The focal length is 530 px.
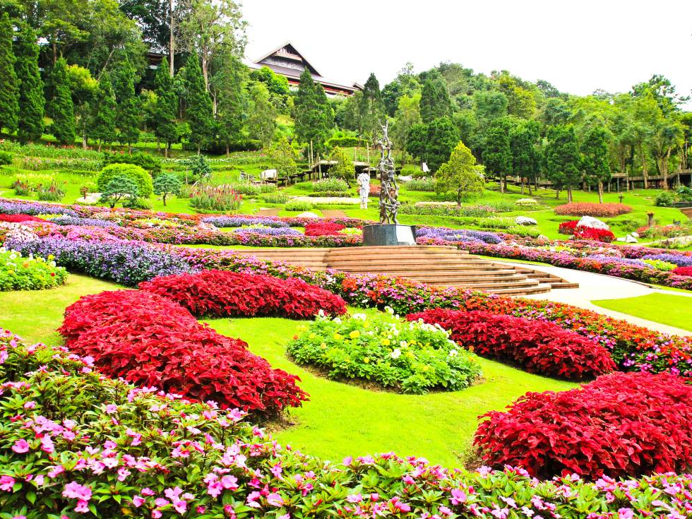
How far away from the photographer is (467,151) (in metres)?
39.5

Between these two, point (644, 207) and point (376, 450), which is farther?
point (644, 207)

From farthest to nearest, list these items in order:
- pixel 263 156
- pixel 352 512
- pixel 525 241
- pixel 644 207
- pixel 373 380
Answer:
pixel 263 156 → pixel 644 207 → pixel 525 241 → pixel 373 380 → pixel 352 512

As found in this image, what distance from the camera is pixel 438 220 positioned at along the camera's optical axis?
1310 inches

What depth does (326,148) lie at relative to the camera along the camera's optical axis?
61.3 meters

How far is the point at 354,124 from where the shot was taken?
76235mm

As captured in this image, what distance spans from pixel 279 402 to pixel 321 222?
67.1 feet

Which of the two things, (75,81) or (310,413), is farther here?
(75,81)

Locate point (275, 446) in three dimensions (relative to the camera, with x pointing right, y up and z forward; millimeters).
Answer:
(-396, -1053, 2997)

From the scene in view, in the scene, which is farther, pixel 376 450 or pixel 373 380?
pixel 373 380

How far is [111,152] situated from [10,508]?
160 feet

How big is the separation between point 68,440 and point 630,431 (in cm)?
392

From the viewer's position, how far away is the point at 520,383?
6.73 meters

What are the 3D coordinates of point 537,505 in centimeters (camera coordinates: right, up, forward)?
(94, -120, 264)

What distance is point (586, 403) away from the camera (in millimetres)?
4416

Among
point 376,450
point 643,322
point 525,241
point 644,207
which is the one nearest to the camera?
point 376,450

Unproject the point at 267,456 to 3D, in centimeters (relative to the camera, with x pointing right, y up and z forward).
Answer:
(-42, -107, 288)

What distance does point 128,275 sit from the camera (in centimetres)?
925

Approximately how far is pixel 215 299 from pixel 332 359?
2446mm

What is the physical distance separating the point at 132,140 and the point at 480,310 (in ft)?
153

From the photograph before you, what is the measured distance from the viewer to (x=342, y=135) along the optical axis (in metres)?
72.4

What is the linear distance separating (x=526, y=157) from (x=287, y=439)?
51623 millimetres

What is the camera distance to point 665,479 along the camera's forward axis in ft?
10.6
